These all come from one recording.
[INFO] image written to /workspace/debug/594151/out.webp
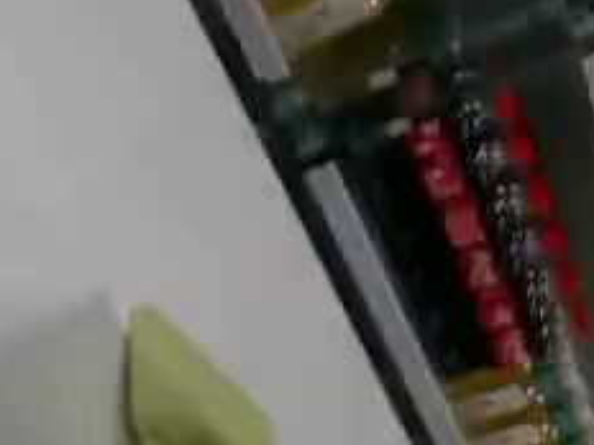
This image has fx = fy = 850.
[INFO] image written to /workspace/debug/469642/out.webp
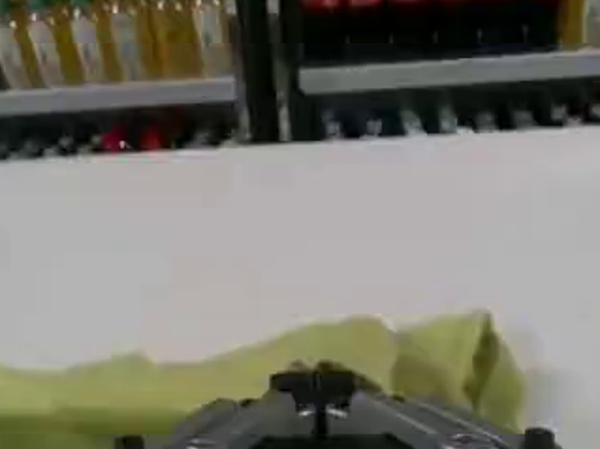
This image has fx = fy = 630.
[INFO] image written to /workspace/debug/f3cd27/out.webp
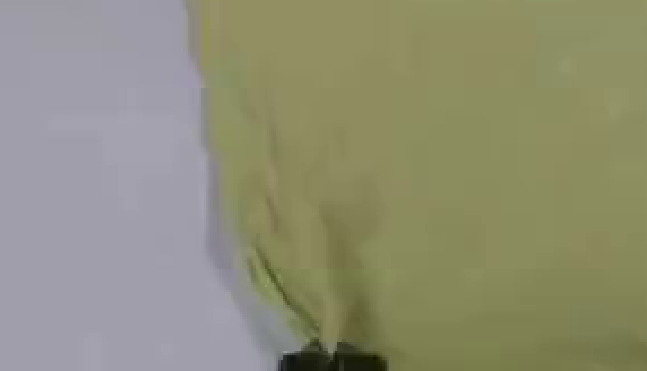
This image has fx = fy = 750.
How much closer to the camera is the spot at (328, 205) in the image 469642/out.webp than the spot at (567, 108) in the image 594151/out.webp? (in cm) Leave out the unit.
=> 88.3
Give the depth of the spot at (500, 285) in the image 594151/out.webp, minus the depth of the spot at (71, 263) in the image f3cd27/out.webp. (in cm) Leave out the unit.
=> 93.7
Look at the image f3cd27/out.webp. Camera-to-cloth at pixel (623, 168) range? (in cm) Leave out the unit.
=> 34.2
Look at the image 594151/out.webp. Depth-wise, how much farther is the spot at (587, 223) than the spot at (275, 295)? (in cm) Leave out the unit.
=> 101.1
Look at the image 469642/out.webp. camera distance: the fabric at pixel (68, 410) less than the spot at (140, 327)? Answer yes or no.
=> yes
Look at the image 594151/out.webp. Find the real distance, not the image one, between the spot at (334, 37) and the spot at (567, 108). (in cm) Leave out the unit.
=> 48.2
